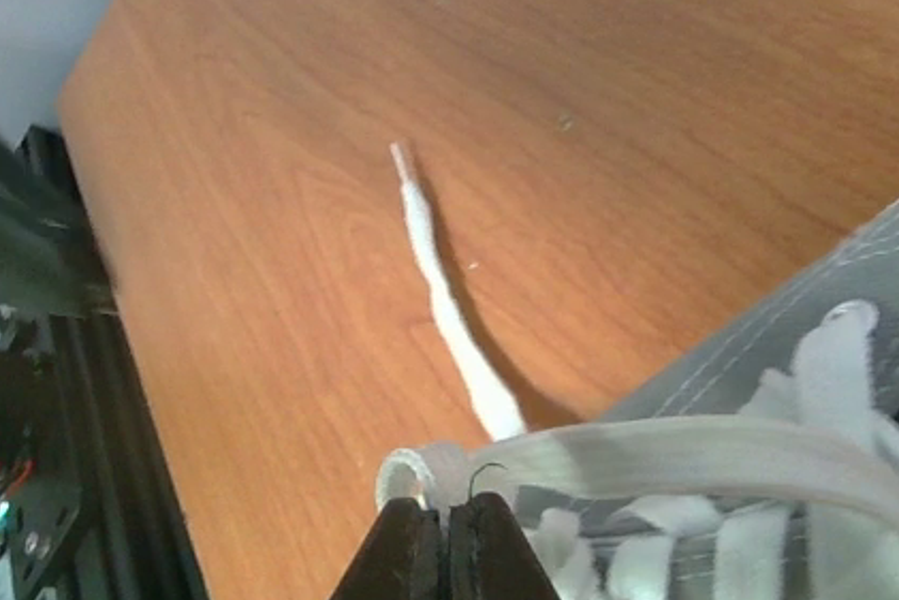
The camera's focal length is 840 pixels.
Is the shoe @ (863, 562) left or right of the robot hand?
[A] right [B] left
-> [A]
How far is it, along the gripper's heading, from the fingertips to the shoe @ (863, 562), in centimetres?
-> 0.6cm
